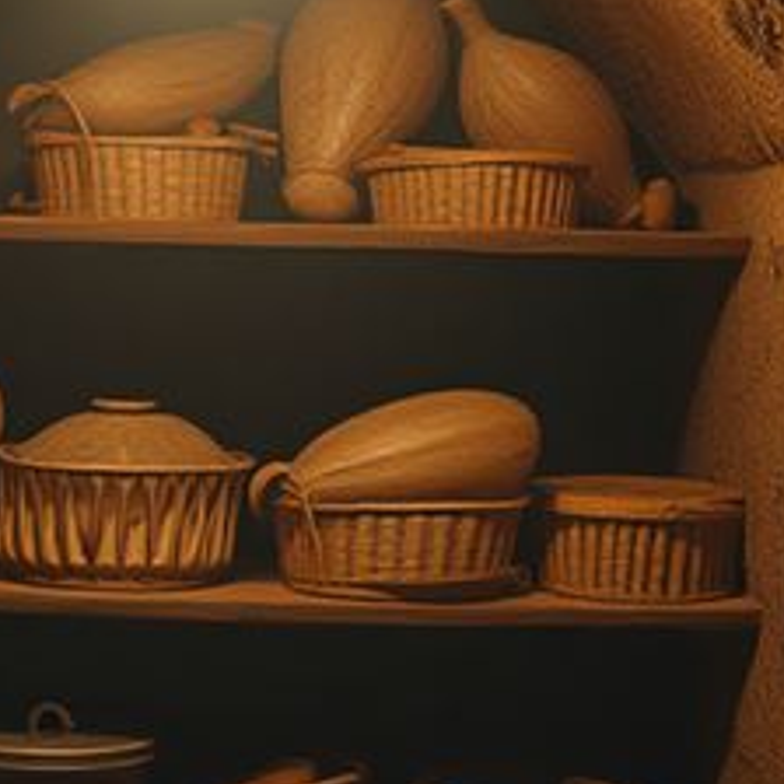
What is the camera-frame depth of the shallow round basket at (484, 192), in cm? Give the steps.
Edge pixels: (364, 190), (578, 190)
Actual size parallel to the image plane ≈ 34.2 cm
Size in pixels = 578 − 364 = 214 px
Focal length ≈ 2810 px
Distance = focal length × actual size / size in pixels = 2810 × 34.2 / 214 = 449.1 cm
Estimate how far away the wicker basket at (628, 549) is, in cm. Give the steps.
Edge pixels: (538, 542), (746, 542)
Actual size parallel to the image plane ≈ 33.0 cm
Size in pixels = 746 − 538 = 208 px
Distance = focal length × actual size / size in pixels = 2810 × 33.0 / 208 = 445.8 cm
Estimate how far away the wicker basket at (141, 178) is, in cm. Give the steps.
Edge pixels: (31, 178), (248, 181)
Actual size parallel to the image plane ≈ 35.0 cm
Size in pixels = √((248 − 31)² + (181 − 178)²) = 217 px
Distance = focal length × actual size / size in pixels = 2810 × 35.0 / 217 = 453.2 cm
